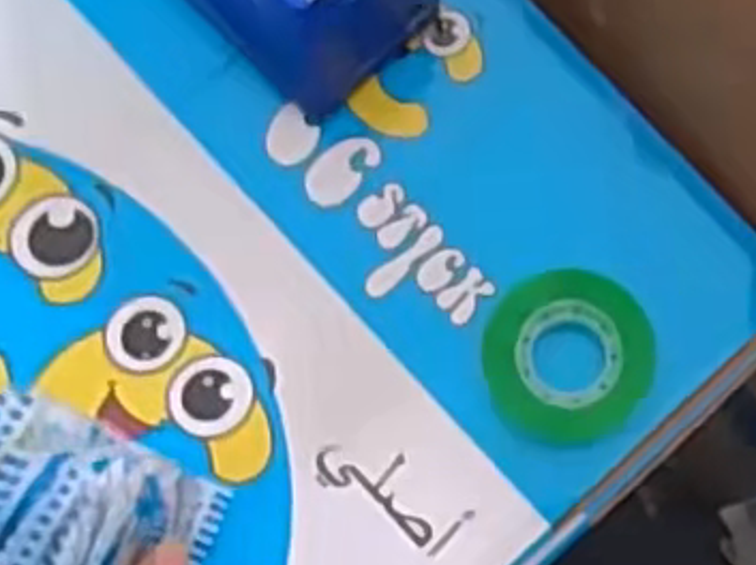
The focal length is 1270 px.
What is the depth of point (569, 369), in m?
0.406
